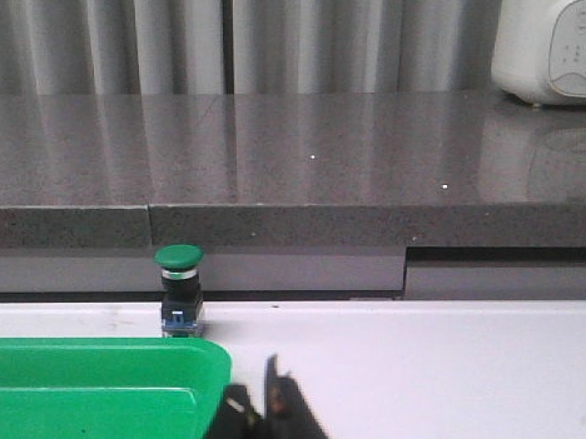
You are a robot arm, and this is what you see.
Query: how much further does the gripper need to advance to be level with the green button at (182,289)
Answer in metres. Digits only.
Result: 0.341
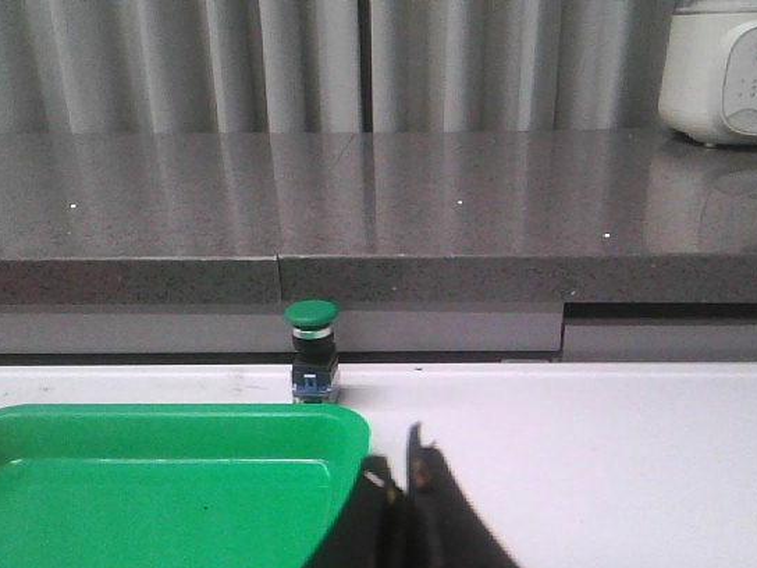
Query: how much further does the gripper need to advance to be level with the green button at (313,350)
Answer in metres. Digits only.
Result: 0.340
